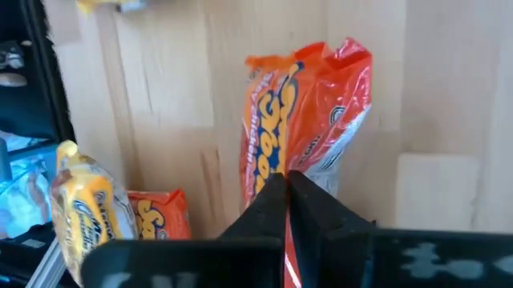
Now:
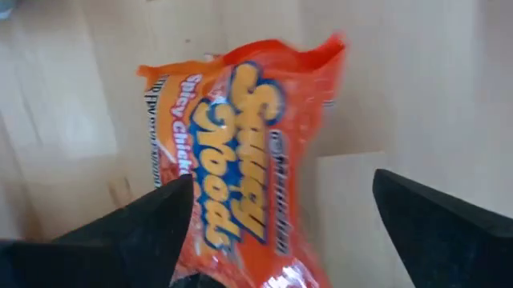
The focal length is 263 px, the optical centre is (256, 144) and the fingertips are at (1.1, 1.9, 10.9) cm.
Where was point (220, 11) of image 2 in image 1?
[325, 11]
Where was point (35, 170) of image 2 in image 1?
[145, 132]
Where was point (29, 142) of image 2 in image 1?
[143, 108]
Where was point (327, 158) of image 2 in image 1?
[408, 156]
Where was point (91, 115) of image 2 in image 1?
[196, 92]
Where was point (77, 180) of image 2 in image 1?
[176, 145]
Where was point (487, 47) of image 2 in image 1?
out of view
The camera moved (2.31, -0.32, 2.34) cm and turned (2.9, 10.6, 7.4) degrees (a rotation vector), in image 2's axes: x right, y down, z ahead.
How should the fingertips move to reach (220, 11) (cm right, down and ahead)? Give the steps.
Same point in image 1: (325, 11)
Lens distortion: small
Corrected for the turn = (325, 11) rotated by (-2.9, -10.6, -7.4) degrees = (258, 26)
Shift in x = 258 - 220 = 38 px
Pixels from centre = 258 - 256 = 2 px
Depth = (focal length · move right - pixels from centre · move ahead) / shift = (263 · 2.31 - 2 · 2.34) / 38 = (607.53 - 4.68) / 38 = 602.85 / 38 = 15.9 cm
Right of the camera = (x - centre x) · depth / focal length = (220 - 256) · 15.9 / 263 = -2.2 cm
Down from the camera = (y - centre y) · depth / focal length = (11 - 144) · 15.9 / 263 = -8.0 cm
Offset = (right, down, depth) - fingertips = (-2.2, -8.0, 15.9) - (1.1, 1.9, 10.9) = (-3.3, -9.9, 5.0) cm
Between the fingers? no
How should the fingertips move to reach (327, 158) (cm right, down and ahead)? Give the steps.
Same point in image 1: (408, 156)
Lens distortion: small
Corrected for the turn = (408, 156) rotated by (-2.9, -10.6, -7.4) degrees = (350, 153)
Shift in x = 350 - 327 = 23 px
Pixels from centre = 350 - 256 = 94 px
Depth = (focal length · move right - pixels from centre · move ahead) / shift = (263 · 2.31 - 94 · 2.34) / 23 = (607.53 - 219.96) / 23 = 387.57 / 23 = 16.9 cm
Right of the camera = (x - centre x) · depth / focal length = (327 - 256) · 16.9 / 263 = 4.6 cm
Down from the camera = (y - centre y) · depth / focal length = (158 - 144) · 16.9 / 263 = 0.9 cm
Offset = (right, down, depth) - fingertips = (4.6, 0.9, 16.9) - (1.1, 1.9, 10.9) = (3.5, -1.0, 6.0) cm
Between the fingers? no
